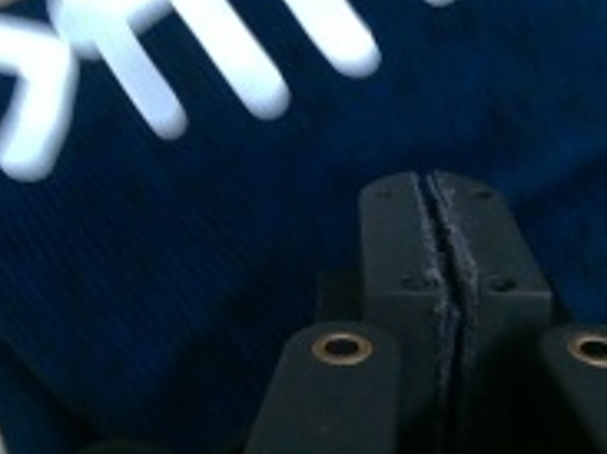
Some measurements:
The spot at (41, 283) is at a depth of 14.7cm.
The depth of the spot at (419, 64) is 16.3cm.
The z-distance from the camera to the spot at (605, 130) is 16.1cm.
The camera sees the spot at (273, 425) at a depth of 6.3cm.
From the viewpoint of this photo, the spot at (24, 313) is 14.6cm away.
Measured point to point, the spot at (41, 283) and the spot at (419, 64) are 9.3cm apart.
